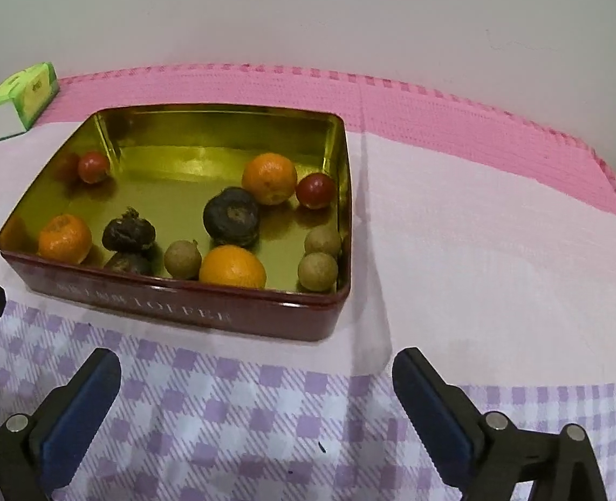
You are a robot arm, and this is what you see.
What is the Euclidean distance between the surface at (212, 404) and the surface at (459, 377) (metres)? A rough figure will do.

0.15

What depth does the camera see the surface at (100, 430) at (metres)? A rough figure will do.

0.14

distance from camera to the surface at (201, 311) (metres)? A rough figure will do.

0.17

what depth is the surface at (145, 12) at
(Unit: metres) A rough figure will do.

0.35

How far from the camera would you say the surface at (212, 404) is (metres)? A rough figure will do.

0.16

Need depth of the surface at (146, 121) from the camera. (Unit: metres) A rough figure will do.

0.26

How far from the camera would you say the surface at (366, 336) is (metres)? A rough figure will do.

0.19

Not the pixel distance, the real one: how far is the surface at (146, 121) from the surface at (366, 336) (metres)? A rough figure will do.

0.26

